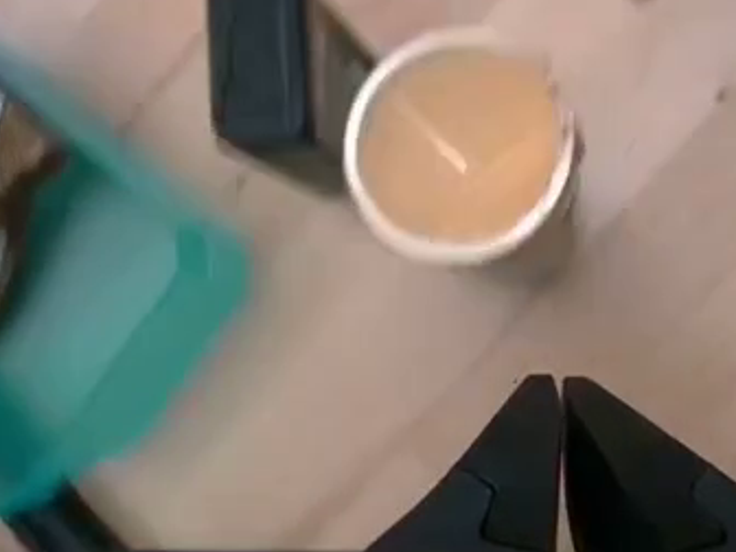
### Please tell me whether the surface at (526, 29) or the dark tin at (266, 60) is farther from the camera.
the surface at (526, 29)

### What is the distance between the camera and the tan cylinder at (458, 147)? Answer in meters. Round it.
0.18 meters

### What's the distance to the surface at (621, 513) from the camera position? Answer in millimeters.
66 millimeters

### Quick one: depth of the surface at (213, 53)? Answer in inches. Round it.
9 inches

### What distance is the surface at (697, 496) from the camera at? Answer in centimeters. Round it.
6 centimeters

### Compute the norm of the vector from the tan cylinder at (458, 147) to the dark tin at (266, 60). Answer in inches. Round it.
3 inches

